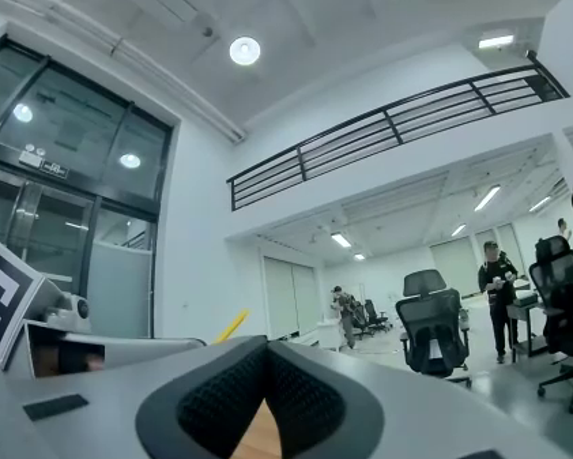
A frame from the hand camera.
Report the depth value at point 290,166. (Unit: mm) About 3328 millimetres from the camera.
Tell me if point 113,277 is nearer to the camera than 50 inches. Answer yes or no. no
